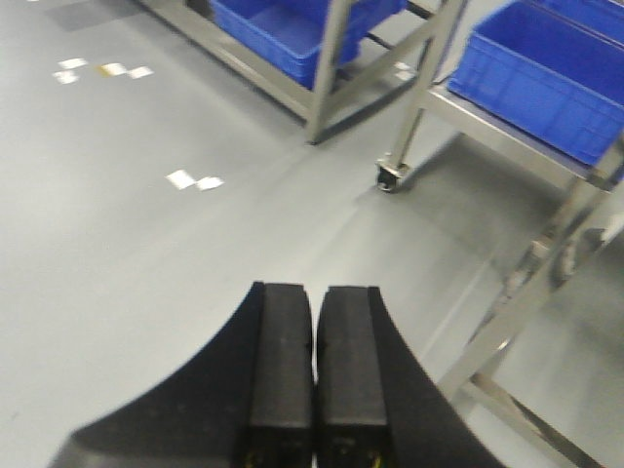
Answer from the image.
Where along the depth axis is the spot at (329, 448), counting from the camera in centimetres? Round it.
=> 9cm.
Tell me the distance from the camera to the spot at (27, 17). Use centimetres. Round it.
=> 171cm.
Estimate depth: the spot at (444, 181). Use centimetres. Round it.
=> 157cm.
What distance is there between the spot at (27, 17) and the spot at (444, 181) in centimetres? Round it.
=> 155cm.
